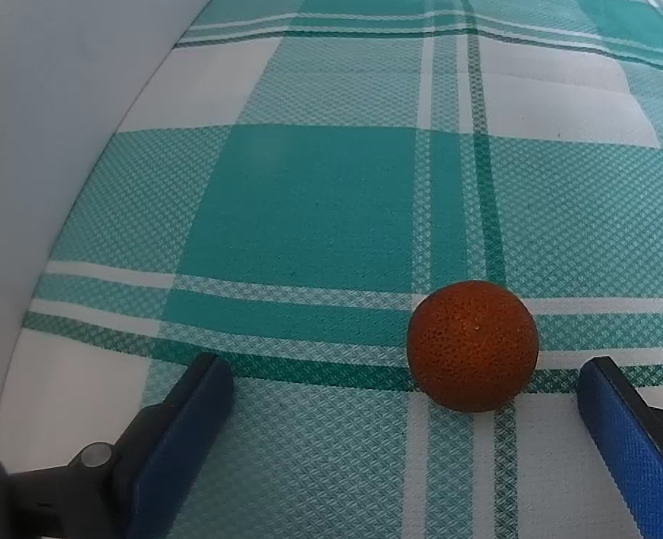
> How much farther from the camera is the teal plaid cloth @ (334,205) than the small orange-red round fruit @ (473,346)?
55 mm
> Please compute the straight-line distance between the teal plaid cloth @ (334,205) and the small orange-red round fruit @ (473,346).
73 mm
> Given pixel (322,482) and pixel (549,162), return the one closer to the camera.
Pixel (322,482)
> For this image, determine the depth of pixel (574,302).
118 mm
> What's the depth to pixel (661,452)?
63 mm
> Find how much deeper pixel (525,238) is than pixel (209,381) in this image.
28 mm
